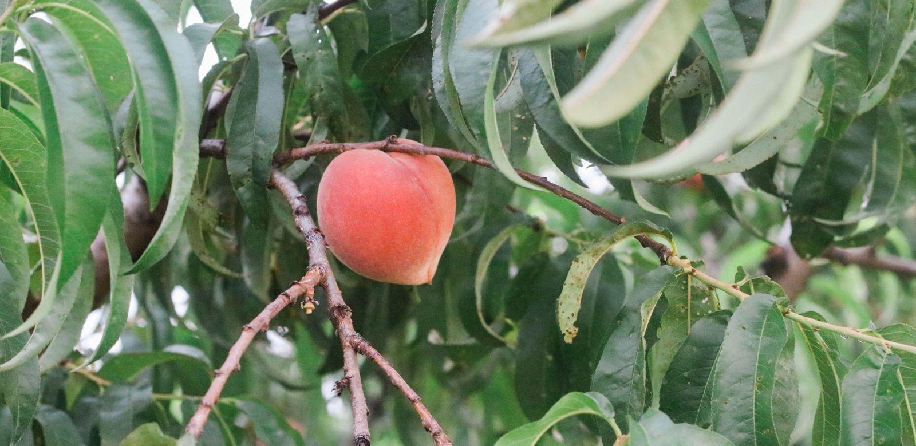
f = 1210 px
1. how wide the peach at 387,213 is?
The estimated width of the peach at 387,213 is 7.8 cm.
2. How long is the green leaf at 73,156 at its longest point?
The estimate for the length of the green leaf at 73,156 is 12.3 cm.
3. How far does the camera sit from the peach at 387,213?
Measured from the camera, the peach at 387,213 is 67.2 cm away.
